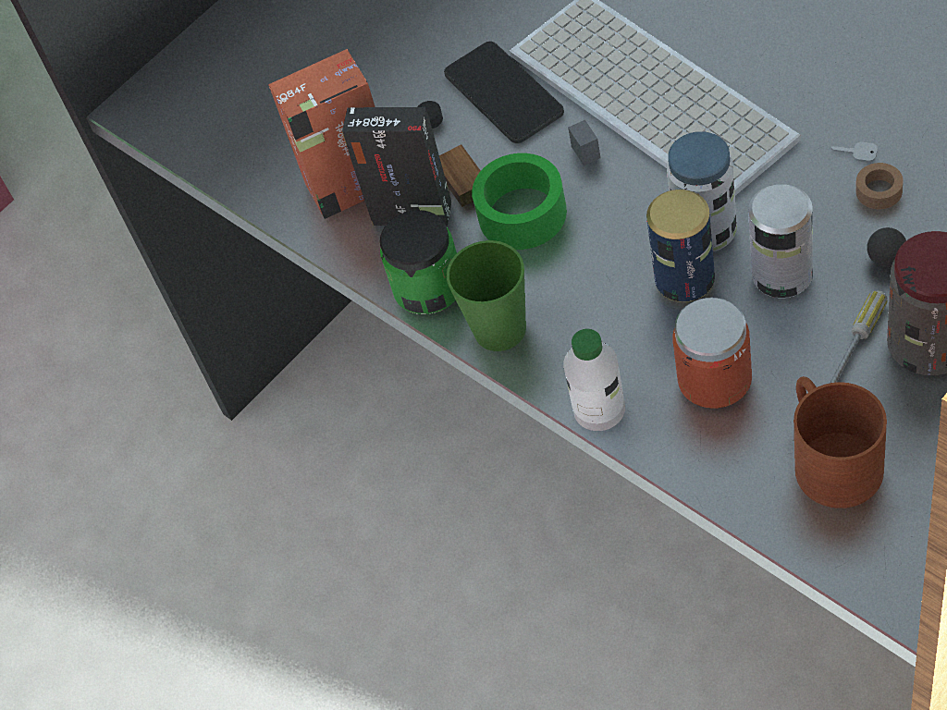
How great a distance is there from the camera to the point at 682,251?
6.269 ft

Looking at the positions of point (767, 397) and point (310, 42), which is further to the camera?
point (310, 42)

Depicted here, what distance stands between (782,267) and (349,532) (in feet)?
3.352

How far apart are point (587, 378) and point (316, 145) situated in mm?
438

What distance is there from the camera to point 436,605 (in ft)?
8.653

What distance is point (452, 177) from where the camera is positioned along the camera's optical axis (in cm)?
211.5

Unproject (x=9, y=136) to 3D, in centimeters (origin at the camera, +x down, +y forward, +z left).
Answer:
(-39.8, 330.5, 84.3)

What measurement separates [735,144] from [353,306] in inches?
40.40

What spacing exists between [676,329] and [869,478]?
243 mm

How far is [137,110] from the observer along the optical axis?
89.98 inches

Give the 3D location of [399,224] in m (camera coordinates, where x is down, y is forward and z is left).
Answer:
(-0.143, 1.991, 0.082)

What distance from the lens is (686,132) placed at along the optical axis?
2.106 metres

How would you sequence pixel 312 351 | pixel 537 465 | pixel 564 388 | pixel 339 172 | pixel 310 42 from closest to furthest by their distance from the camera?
1. pixel 564 388
2. pixel 339 172
3. pixel 310 42
4. pixel 537 465
5. pixel 312 351

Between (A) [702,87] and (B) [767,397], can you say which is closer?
(B) [767,397]

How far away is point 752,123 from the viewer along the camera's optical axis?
82.49 inches

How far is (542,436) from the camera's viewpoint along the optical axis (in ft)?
9.084

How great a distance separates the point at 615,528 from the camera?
2661 mm
